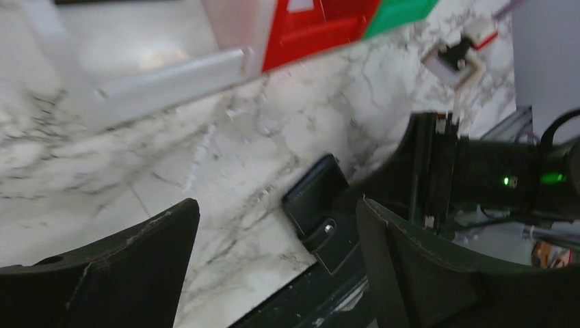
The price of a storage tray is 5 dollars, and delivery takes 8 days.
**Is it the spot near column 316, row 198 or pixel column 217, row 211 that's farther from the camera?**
The spot near column 316, row 198

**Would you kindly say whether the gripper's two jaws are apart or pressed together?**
Apart, with a gap between them.

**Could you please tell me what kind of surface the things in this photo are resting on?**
They are resting on a pale, marble-patterned surface with grey veins.

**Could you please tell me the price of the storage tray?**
The storage tray costs 5 dollars.

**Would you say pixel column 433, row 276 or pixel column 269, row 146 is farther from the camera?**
Pixel column 269, row 146

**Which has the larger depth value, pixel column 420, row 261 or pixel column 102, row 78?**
Pixel column 102, row 78

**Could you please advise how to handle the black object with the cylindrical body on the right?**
Grip it gently but firmly around its body, and avoid knocking it against the surface.

